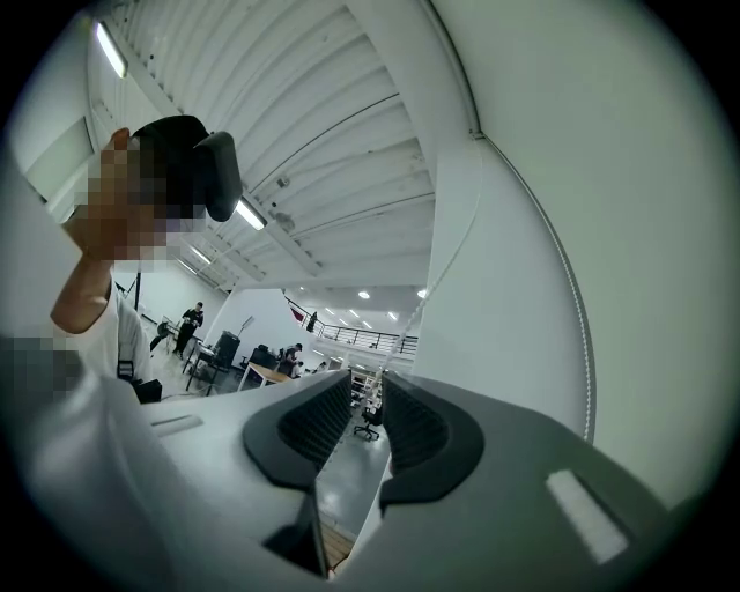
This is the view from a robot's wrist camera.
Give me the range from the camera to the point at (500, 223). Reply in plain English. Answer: The point at (500, 223) is at a depth of 0.25 metres.
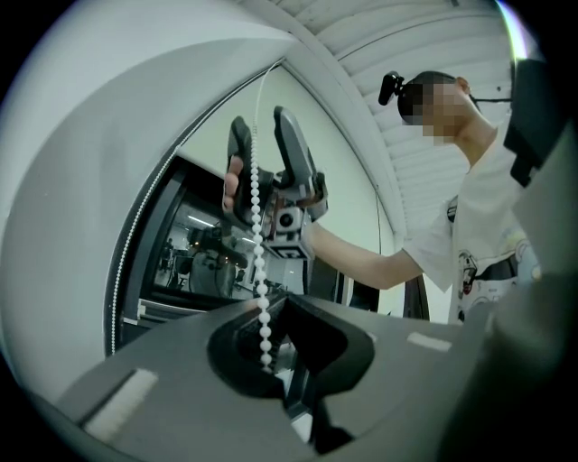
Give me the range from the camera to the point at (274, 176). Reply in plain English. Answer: The point at (274, 176) is at a depth of 0.19 metres.
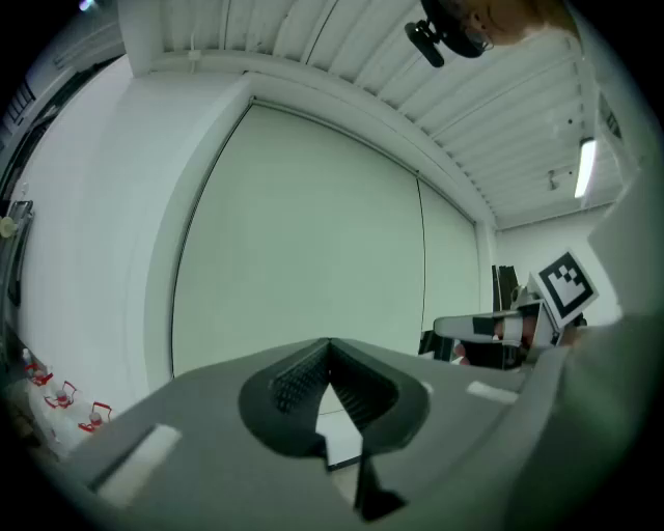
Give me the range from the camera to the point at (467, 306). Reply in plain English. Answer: The point at (467, 306) is at a depth of 1.46 metres.
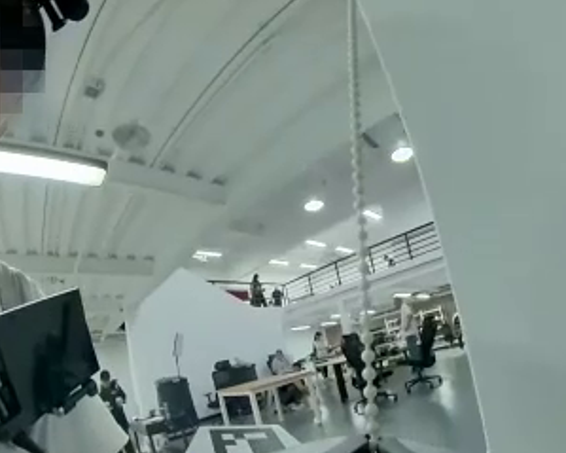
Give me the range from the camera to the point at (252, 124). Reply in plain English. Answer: The point at (252, 124) is at a depth of 2.05 metres.
